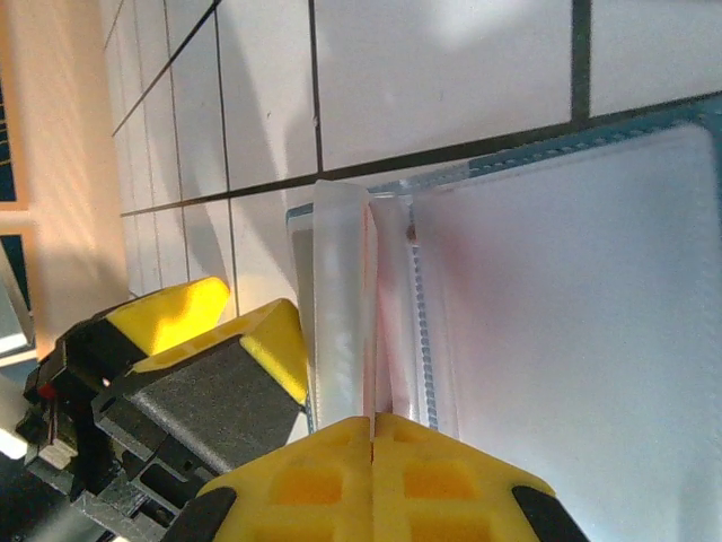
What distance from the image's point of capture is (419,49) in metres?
0.119

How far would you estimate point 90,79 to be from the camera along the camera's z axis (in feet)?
2.019

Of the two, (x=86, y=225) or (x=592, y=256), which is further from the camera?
(x=86, y=225)

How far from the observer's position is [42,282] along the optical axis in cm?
60.3

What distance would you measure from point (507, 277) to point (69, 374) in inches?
7.02

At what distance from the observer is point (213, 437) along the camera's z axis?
0.142 metres

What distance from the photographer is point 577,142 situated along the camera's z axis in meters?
0.086

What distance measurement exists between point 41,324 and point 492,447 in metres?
0.683

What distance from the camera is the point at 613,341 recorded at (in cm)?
8.5

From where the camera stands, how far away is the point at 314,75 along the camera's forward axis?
0.535 ft

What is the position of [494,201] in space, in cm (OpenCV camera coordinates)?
(3.1, -1.7, 10.3)

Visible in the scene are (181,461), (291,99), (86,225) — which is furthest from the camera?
(86,225)

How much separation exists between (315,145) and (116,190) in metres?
0.589

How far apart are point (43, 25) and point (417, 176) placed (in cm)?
70.0

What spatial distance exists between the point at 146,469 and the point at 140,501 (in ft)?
0.087

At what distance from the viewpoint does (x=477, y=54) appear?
10.4 centimetres

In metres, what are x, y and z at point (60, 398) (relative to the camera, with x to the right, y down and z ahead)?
(-0.124, 0.051, 0.183)

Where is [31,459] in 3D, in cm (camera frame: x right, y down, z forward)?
(-10.6, 5.9, 14.2)

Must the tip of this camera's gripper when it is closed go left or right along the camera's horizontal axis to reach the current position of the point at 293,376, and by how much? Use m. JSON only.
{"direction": "left", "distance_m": 0.026}

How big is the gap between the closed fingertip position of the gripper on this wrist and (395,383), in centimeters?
3.8

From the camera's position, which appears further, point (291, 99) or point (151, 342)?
point (151, 342)

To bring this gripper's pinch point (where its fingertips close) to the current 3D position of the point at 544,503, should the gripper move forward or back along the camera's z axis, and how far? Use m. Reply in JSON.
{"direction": "back", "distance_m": 0.034}

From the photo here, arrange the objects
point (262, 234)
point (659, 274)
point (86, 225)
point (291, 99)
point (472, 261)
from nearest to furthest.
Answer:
point (659, 274) < point (472, 261) < point (291, 99) < point (262, 234) < point (86, 225)

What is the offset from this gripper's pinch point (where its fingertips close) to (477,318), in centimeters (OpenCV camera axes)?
(2.7, -2.4, 1.8)

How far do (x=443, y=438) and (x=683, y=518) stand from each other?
46 mm

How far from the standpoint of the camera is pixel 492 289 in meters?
0.106
